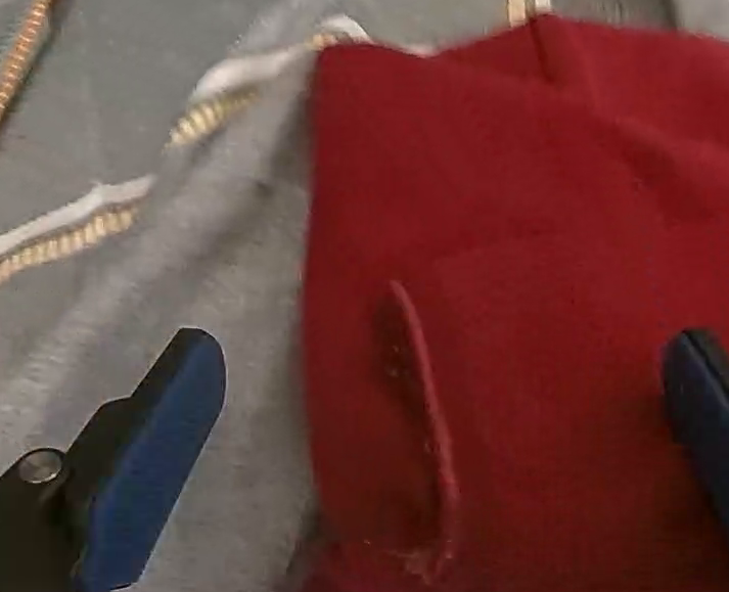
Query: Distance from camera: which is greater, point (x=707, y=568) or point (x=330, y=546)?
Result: Point (x=330, y=546)
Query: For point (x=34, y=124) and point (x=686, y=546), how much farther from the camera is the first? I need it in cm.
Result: 7.4 cm
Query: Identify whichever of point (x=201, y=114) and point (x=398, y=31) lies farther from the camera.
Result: Point (x=398, y=31)
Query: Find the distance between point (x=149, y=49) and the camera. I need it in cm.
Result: 18.4 cm
